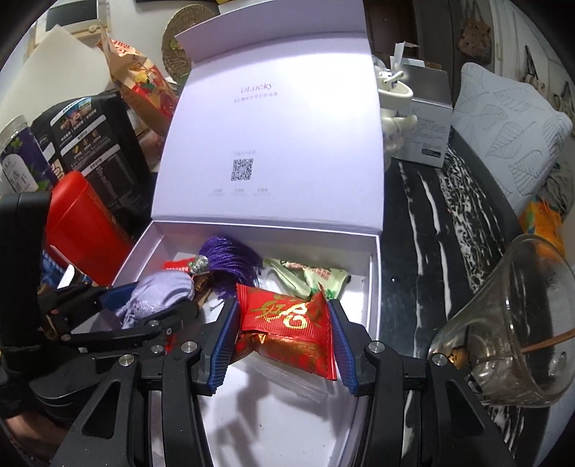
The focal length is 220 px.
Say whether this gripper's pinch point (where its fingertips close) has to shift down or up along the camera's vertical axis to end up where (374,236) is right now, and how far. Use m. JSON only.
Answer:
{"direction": "up", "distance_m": 0.042}

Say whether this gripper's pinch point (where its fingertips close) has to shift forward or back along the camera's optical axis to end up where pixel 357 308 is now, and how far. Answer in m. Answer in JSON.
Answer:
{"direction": "forward", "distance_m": 0.038}

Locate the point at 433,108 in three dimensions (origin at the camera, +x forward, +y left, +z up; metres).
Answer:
(0.203, -0.202, 0.183)

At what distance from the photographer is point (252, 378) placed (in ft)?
0.481

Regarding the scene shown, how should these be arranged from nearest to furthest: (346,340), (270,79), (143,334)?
(346,340)
(143,334)
(270,79)

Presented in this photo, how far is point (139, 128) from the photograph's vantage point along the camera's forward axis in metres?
0.326

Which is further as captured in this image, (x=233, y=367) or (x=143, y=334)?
(x=233, y=367)

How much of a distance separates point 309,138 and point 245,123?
0.202 ft

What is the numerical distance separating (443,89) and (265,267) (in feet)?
1.045

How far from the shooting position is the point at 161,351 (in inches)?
3.64

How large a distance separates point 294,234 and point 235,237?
5.5 centimetres

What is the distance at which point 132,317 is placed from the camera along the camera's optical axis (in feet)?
0.451

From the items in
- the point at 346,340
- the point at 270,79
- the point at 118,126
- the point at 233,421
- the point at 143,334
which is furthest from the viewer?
the point at 118,126

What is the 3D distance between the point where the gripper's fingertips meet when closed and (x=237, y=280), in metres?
0.073

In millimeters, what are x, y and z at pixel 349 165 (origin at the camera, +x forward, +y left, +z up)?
(148, -48, 58)

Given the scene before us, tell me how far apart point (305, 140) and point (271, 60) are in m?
0.113

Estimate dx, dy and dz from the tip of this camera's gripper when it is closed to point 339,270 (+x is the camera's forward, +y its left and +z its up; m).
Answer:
(0.047, -0.045, 0.015)

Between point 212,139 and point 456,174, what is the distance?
0.346 m

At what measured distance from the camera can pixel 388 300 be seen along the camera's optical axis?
0.170m

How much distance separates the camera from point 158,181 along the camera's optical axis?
0.677 feet

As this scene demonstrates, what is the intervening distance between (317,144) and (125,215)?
0.919 ft

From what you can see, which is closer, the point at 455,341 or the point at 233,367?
the point at 455,341

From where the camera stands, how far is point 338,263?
0.177 meters

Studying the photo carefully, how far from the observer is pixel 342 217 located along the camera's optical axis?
0.150 m

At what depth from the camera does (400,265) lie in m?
0.188

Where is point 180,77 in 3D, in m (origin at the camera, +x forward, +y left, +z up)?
(0.353, 0.232, 0.377)

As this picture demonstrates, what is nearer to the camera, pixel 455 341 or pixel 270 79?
pixel 455 341
